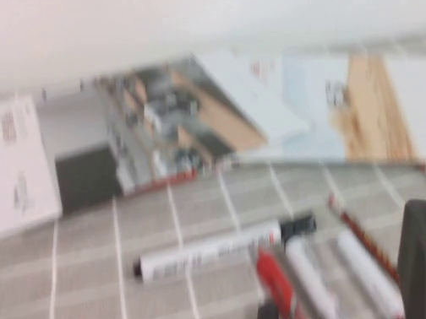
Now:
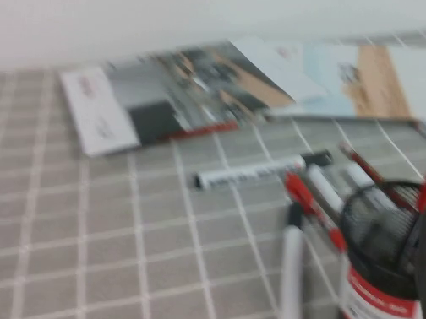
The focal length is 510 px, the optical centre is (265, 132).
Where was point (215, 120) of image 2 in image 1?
[167, 173]
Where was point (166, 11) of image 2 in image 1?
[111, 23]
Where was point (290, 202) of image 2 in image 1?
[262, 298]
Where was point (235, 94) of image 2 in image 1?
[196, 132]
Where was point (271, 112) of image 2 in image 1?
[240, 158]
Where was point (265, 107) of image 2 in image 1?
[233, 151]
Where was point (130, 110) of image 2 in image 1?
[58, 163]
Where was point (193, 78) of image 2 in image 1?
[144, 110]
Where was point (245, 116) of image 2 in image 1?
[207, 165]
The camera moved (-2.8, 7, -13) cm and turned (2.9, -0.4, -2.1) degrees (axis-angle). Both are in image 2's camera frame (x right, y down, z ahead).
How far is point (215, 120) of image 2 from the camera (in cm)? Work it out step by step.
In image 1: (167, 173)
Lens distortion: small
With the camera's turn undone = (167, 173) rotated by (-2.9, 0.4, 2.1) degrees = (168, 195)
Disparity in y = 195 − 120 = 75 px
Pixels from centre = 195 − 132 = 63 px
Depth = (focal length × move down − pixels from centre × move ahead) / disparity = (510 × 7 − 63 × (-13)) / 75 = (3570 − (-819)) / 75 = 4389 / 75 = 58.5 cm
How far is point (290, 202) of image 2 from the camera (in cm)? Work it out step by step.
In image 1: (262, 298)
Lens distortion: small
With the camera's turn undone = (262, 298) rotated by (-2.9, 0.4, 2.1) degrees = (259, 327)
Disparity in y = 327 − 202 = 125 px
Pixels from centre = 327 − 132 = 195 px
Depth = (focal length × move down − pixels from centre × move ahead) / disparity = (510 × 7 − 195 × (-13)) / 125 = (3570 − (-2535)) / 125 = 6105 / 125 = 48.8 cm
